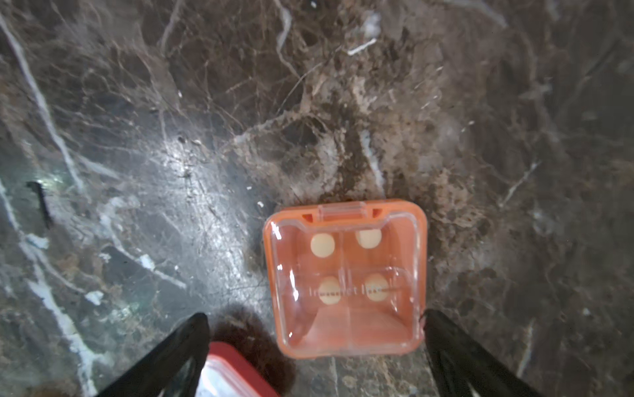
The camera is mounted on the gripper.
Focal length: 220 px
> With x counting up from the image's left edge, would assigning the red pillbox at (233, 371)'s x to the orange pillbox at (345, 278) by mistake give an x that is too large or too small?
Too small
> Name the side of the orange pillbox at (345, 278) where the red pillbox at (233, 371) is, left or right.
Left
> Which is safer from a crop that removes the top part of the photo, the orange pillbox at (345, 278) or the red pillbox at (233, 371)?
The red pillbox
